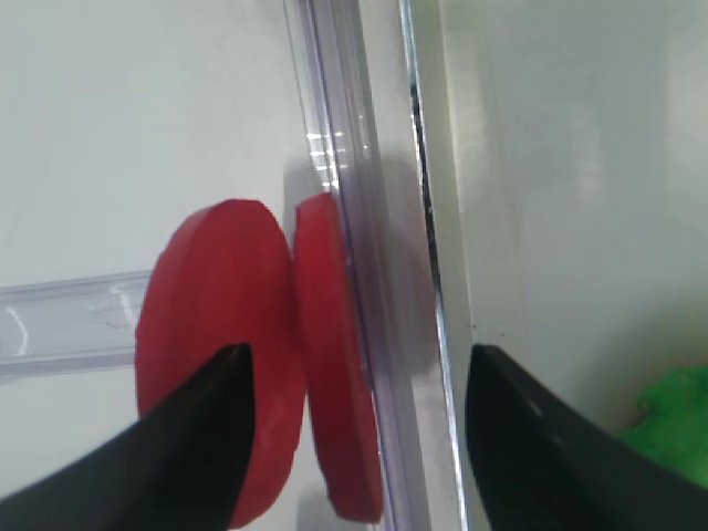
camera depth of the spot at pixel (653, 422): 15.9 centimetres.
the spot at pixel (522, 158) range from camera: 16.6 centimetres.
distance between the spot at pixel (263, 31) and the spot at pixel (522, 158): 8.9 centimetres.
